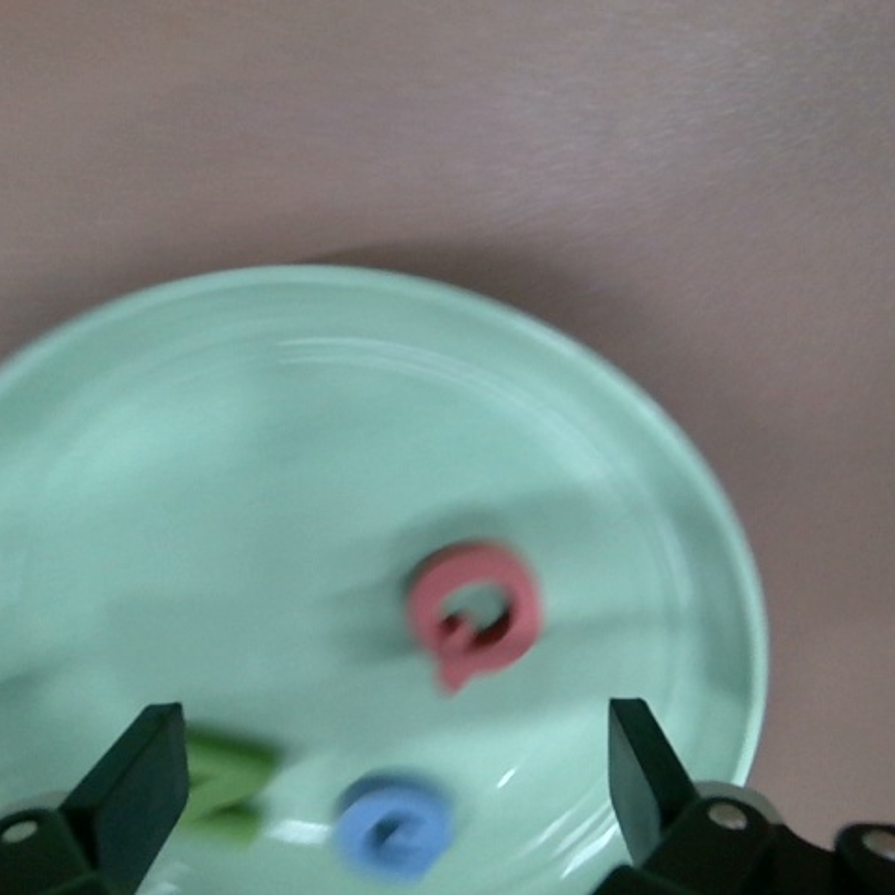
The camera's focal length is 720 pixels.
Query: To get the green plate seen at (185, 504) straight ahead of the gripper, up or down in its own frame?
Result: up
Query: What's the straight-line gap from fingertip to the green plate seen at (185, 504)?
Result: 6.9 centimetres
